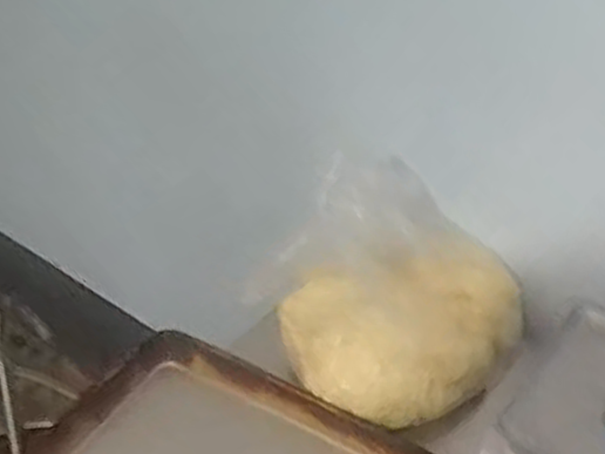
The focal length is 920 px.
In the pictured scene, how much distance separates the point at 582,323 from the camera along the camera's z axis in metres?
0.997

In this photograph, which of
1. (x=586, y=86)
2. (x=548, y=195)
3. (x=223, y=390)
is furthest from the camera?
(x=223, y=390)

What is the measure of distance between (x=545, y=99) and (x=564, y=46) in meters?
0.059

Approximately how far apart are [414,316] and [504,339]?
141 mm

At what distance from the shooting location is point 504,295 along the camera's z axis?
3.266 ft

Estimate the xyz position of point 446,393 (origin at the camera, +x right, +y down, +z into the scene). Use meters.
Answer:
(0.159, 0.185, 1.005)

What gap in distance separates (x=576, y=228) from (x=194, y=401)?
45.7 cm

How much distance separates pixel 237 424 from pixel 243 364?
3.09 inches

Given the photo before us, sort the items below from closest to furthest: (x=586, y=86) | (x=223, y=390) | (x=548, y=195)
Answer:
1. (x=586, y=86)
2. (x=548, y=195)
3. (x=223, y=390)

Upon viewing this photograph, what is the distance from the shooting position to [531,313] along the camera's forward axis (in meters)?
1.013

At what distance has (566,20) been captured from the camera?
0.780m

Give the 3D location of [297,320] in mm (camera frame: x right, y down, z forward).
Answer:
(-6, 105, 1023)

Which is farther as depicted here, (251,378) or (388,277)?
(251,378)

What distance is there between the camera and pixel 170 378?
105.1 centimetres

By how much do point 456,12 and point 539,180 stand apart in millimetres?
238

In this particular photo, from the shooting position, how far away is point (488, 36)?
0.784 m

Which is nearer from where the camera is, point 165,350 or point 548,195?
point 548,195

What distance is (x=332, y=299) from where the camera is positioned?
98.9 centimetres

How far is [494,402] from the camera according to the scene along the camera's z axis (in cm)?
101.7

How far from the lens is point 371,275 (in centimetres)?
94.9

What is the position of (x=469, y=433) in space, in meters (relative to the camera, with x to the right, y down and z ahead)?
(0.186, 0.231, 1.010)

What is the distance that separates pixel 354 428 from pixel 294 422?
66 millimetres

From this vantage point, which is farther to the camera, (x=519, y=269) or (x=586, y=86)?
(x=519, y=269)
